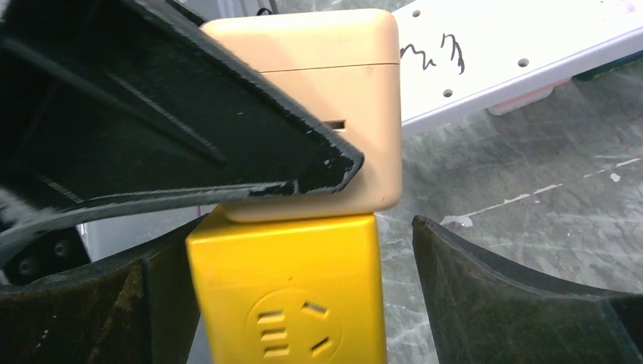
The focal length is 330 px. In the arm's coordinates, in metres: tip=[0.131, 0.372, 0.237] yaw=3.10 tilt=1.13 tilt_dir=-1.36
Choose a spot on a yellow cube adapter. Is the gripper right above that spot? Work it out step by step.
Yellow cube adapter: pixel (284, 297)
Where the gripper would land: (315, 221)
Error right in the picture ≈ 0.016 m (as if seen from straight overhead; perspective puts the point's pixel left of the landing spot)
Error up in the picture ≈ -0.025 m
Picture right, in the arm's axes = (cos(yaw), sin(yaw)) = (cos(3.10), sin(3.10)) = (-0.999, 0.042)
Picture up, in the arm's axes = (-sin(yaw), cos(yaw)) = (-0.042, -0.999)
Move = error right × picture right + error up × picture up = 0.016 × (-0.999, 0.042) + (-0.025) × (-0.042, -0.999) = (-0.015, 0.026) m
New position = tip + move = (0.131, 0.372) + (-0.015, 0.026) = (0.116, 0.398) m
Distance to move = √((-0.015)² + 0.026²) = 0.030 m
Lined up (within 0.02 m)? 0.030 ≥ 0.02, so no
